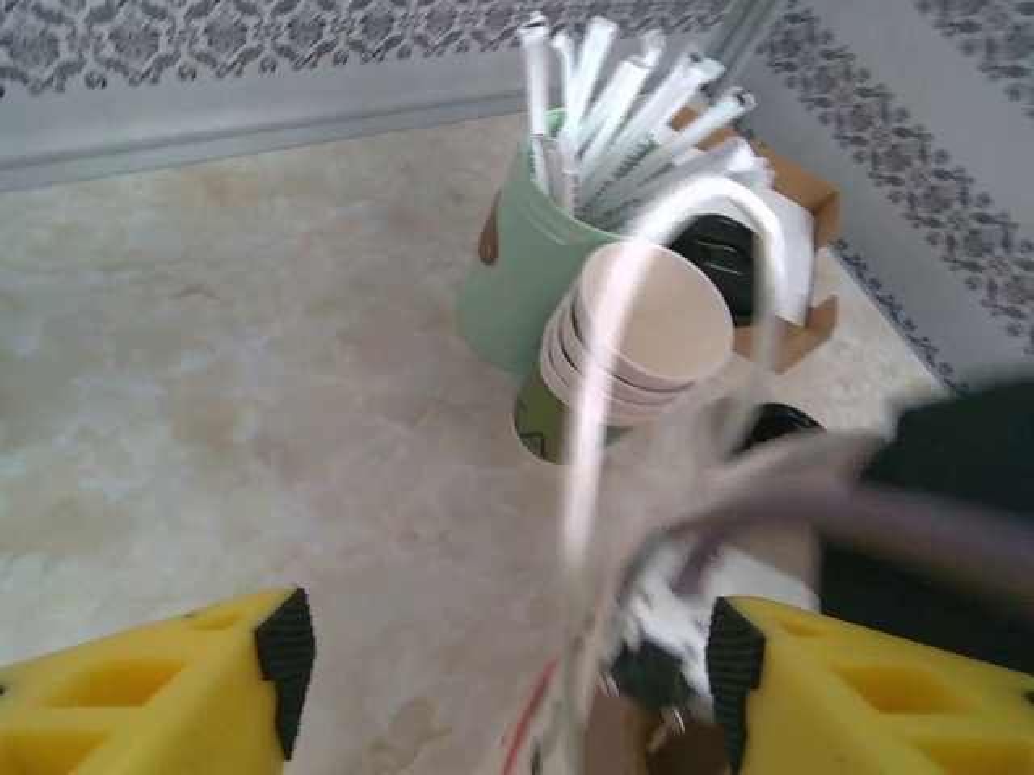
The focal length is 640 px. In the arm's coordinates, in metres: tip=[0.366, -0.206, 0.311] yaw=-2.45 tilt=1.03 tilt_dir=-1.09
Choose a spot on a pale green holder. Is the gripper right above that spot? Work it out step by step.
Pale green holder: at (517, 276)
Going straight down, the gripper lands at: (330, 731)
Offset right in the image ≈ 0.070 m
Offset up in the image ≈ 0.249 m
Image right, in the arm's axes = (cos(yaw), sin(yaw)) = (cos(-2.45), sin(-2.45)) = (-0.770, -0.638)
Image up, in the arm's axes = (-sin(yaw), cos(yaw)) = (0.638, -0.770)
Move = offset right × image right + offset up × image up = 0.070 × (-0.770, -0.638) + 0.249 × (0.638, -0.770) = (0.105, -0.236) m
Target = tip + move = (0.366, -0.206) + (0.105, -0.236) = (0.471, -0.442) m
Distance to move = √(0.105² + (-0.236)²) = 0.258 m
Lined up (within 0.02 m)? 0.258 ≥ 0.02, so no
